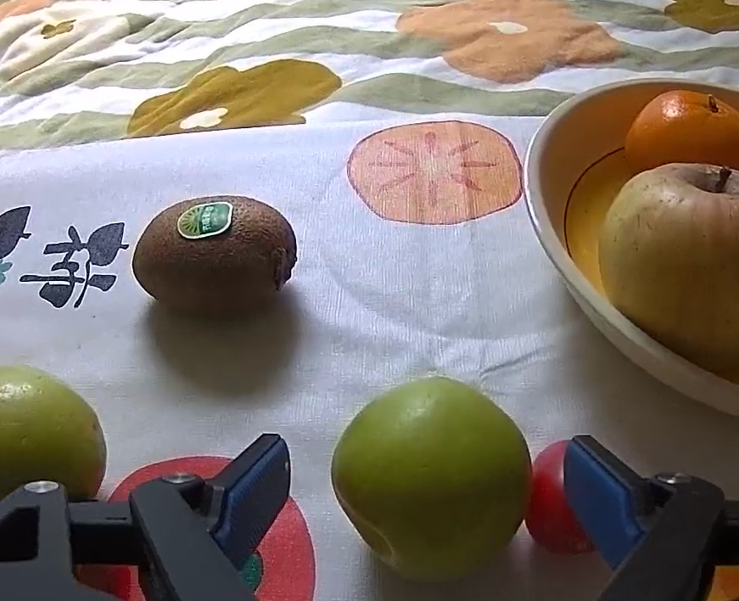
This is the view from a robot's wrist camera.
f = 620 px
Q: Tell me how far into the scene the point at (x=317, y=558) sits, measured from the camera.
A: 17.4 cm
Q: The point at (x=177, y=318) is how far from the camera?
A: 23.9 cm
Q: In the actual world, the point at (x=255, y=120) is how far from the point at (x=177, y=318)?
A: 45.1 cm
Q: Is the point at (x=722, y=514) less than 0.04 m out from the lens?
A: no
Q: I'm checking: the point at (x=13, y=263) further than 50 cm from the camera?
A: no
